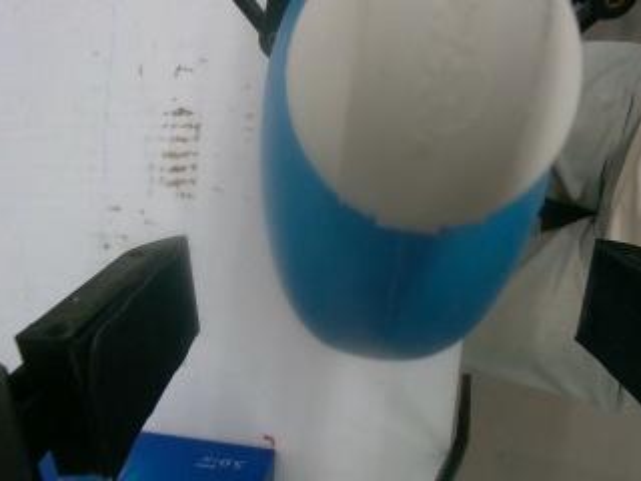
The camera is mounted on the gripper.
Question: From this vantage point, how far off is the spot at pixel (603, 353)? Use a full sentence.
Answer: The spot at pixel (603, 353) sits 3.4 inches from the camera.

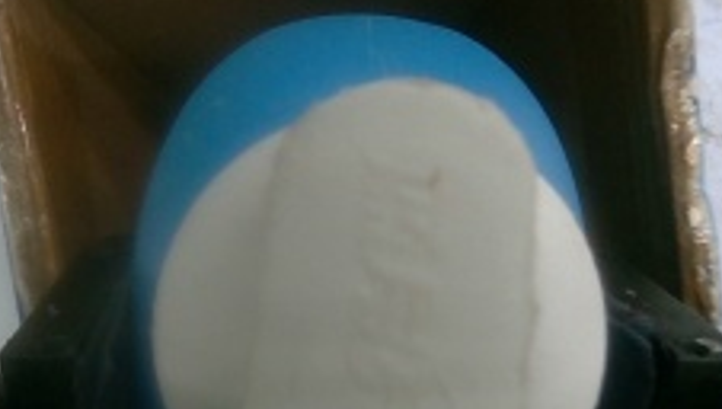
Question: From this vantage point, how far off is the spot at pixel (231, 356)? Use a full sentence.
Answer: The spot at pixel (231, 356) sits 2.7 inches from the camera.

